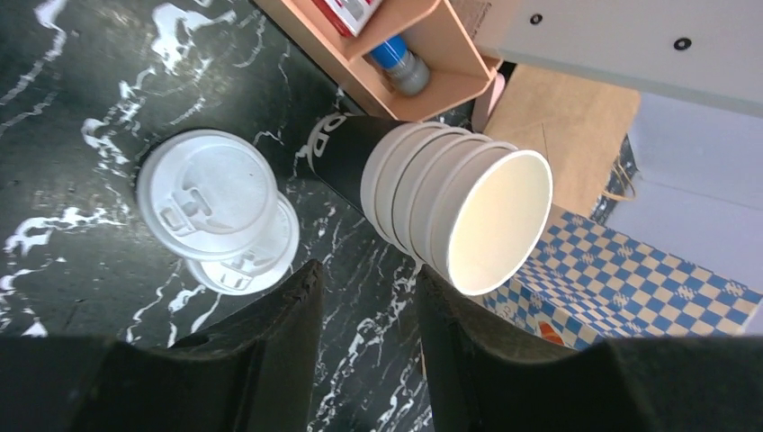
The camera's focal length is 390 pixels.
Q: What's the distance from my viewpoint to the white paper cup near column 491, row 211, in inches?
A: ~8.8 inches
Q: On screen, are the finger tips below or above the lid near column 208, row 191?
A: below
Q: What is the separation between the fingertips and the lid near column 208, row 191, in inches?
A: ~6.1 inches
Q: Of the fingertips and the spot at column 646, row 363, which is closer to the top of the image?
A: the fingertips
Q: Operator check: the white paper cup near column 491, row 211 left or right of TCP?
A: right
